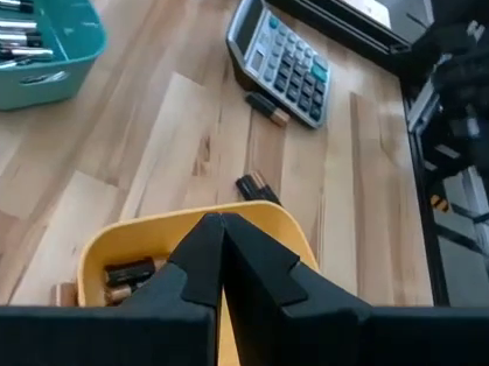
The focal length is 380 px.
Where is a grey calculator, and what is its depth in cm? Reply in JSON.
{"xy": [283, 69], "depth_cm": 40.9}
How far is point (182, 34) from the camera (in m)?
0.406
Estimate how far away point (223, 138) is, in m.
0.358
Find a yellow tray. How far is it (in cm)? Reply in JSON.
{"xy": [147, 237], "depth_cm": 24.3}
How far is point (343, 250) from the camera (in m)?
0.351
